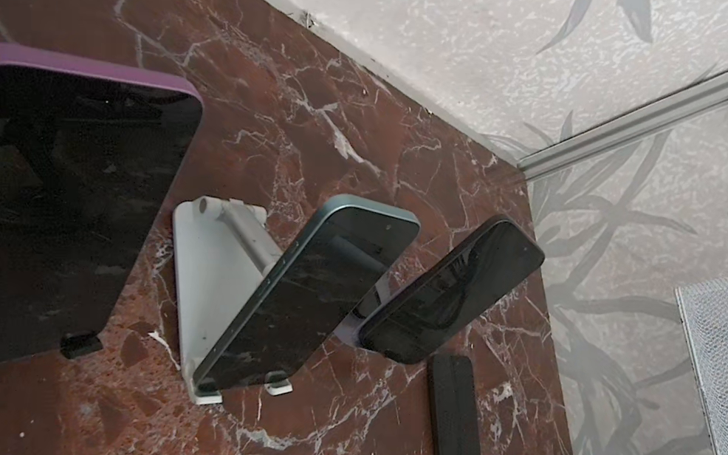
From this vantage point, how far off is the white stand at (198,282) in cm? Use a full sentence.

In this image, the depth of the white stand at (198,282) is roughly 33.1cm.

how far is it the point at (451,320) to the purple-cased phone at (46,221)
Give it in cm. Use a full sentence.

The purple-cased phone at (46,221) lies at a distance from the point at (451,320) of about 28.1cm.

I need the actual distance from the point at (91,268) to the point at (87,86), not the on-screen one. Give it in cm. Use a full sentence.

The estimated distance from the point at (87,86) to the point at (91,268) is 8.9cm.

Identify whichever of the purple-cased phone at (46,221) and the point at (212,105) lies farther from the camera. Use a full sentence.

Between the purple-cased phone at (46,221) and the point at (212,105), the one lying at greater depth is the point at (212,105).

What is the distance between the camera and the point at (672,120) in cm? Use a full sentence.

The distance between the lens and the point at (672,120) is 71.0cm.

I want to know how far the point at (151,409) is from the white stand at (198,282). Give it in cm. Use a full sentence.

The point at (151,409) and the white stand at (198,282) are 7.5cm apart.

